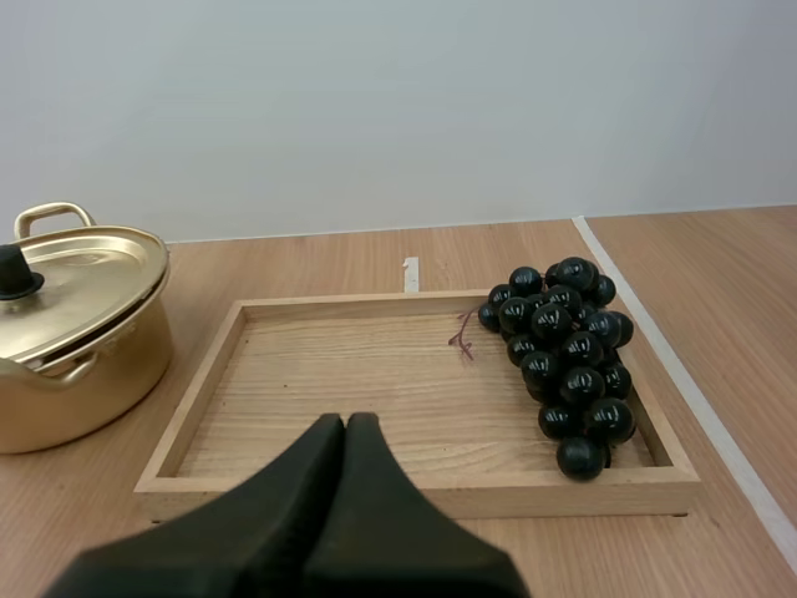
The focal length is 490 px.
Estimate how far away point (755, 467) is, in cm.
24.2
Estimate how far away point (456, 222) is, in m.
0.484
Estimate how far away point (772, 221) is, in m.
0.445
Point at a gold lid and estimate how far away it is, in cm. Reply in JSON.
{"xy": [97, 270], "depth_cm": 31.5}
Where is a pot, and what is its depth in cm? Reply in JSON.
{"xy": [84, 327], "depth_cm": 25.8}
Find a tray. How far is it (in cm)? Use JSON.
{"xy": [287, 361], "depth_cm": 32.4}
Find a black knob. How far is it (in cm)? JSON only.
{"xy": [18, 280], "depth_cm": 28.5}
